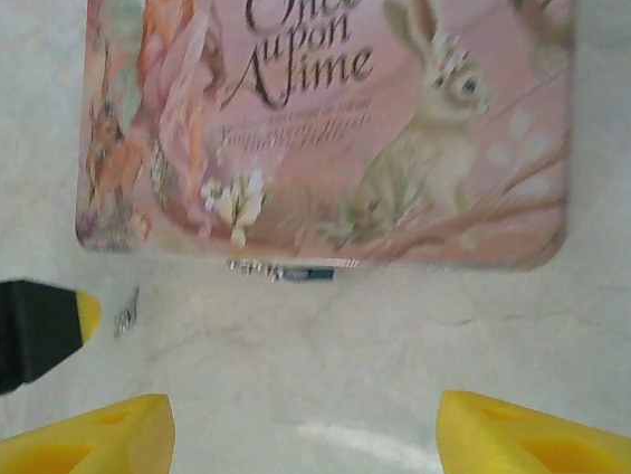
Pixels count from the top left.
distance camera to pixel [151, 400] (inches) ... 3.3
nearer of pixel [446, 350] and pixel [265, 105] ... pixel [265, 105]
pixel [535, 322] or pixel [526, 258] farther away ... pixel [535, 322]
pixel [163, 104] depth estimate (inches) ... 8.5
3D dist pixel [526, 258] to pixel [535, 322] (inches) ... 3.6
